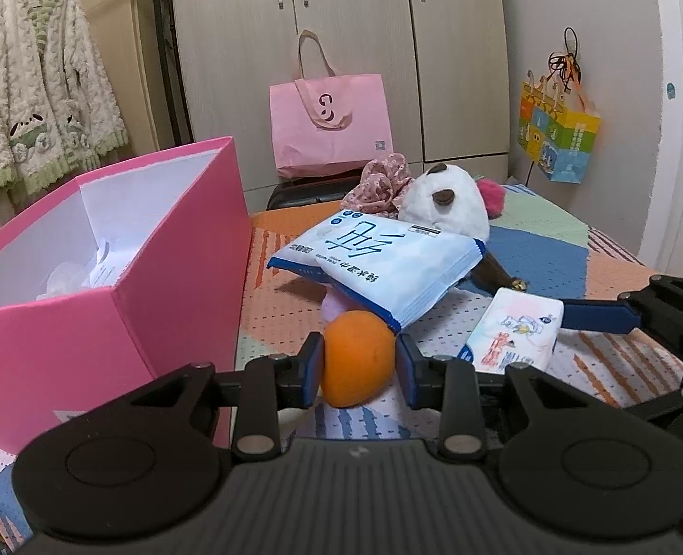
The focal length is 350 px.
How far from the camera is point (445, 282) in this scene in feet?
0.61

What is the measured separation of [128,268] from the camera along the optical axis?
0.330 ft

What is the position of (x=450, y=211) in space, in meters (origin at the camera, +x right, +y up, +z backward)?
(0.080, 0.049, -0.250)

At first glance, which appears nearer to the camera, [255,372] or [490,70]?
[255,372]

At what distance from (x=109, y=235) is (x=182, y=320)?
0.994 ft

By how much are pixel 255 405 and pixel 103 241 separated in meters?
0.39

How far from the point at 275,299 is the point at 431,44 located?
1.01 meters

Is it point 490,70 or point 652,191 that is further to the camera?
point 490,70

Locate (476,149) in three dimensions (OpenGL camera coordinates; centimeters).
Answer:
(45.9, 43.5, -109.2)

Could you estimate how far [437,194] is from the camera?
254 mm

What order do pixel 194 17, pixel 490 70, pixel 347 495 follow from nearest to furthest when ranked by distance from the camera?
pixel 347 495 → pixel 194 17 → pixel 490 70

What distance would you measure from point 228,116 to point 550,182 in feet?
3.25

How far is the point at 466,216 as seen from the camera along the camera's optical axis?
25.1 centimetres

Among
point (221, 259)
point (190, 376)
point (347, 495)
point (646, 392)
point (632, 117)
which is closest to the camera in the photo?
point (347, 495)

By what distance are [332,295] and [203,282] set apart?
0.269 feet

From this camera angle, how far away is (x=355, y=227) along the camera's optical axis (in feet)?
0.77

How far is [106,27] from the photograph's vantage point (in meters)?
0.75

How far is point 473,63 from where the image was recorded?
932 mm

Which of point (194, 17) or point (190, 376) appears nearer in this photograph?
point (190, 376)

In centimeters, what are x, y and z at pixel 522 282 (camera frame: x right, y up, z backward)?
(12.0, -0.5, -21.5)

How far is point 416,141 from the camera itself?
1.05 m

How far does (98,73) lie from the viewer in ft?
2.42

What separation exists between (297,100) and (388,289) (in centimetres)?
84.5
